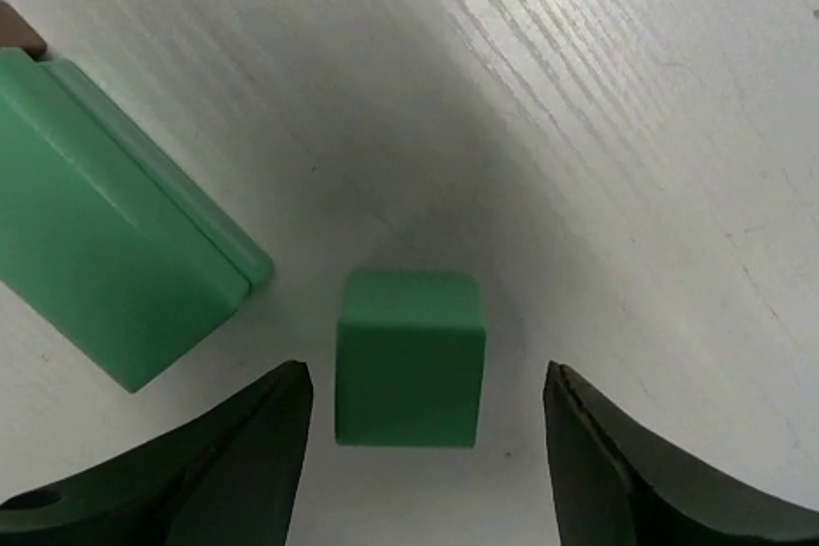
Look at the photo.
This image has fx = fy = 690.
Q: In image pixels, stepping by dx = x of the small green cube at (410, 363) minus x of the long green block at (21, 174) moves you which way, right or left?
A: right
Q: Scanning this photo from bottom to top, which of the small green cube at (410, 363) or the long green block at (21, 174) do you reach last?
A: the long green block
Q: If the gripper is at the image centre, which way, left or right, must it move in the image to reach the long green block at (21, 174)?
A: left
